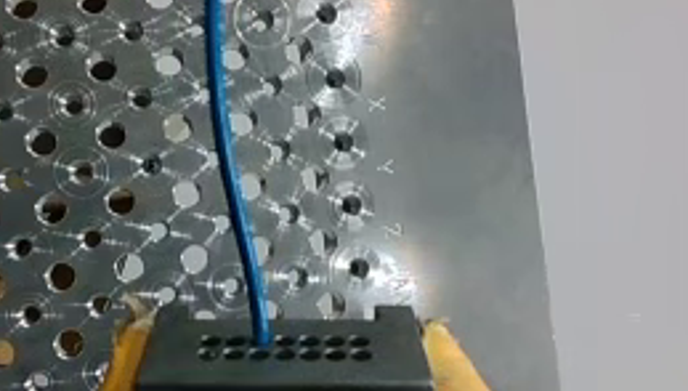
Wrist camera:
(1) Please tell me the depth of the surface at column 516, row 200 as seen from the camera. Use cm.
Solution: Depth: 26 cm.
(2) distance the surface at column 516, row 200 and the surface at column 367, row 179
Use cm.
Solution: Straight line: 5 cm.
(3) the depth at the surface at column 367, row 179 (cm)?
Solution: 25 cm from the camera.
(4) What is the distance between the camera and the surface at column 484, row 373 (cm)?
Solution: Approximately 26 cm.
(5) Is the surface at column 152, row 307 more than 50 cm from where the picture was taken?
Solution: No
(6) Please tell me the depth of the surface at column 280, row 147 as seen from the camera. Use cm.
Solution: Estimated at 25 cm.
